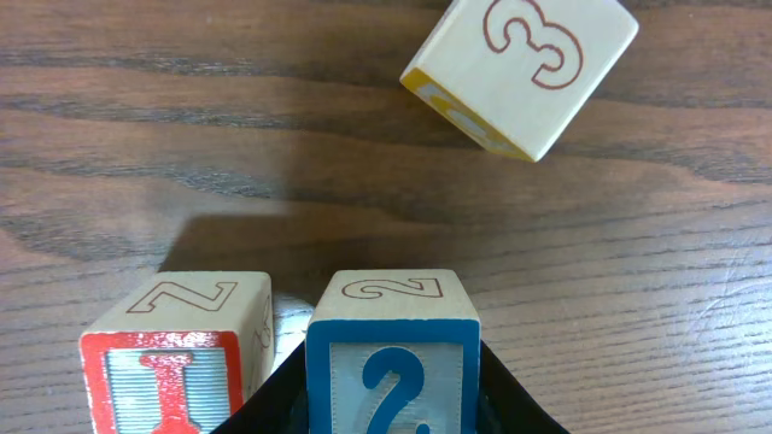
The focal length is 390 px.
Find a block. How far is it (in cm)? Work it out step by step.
Location: (392, 338)
Endpoints: (306, 352), (479, 352)
Size in the image = 479 − 306 = 173 px
Physical size ≈ 3.2 cm
Distance from the camera = focal length × physical size ÷ size in the image = 390 × 3.2 ÷ 173 = 7.2 cm
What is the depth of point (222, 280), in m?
0.097
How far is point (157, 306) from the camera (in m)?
0.082
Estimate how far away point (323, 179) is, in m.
0.099
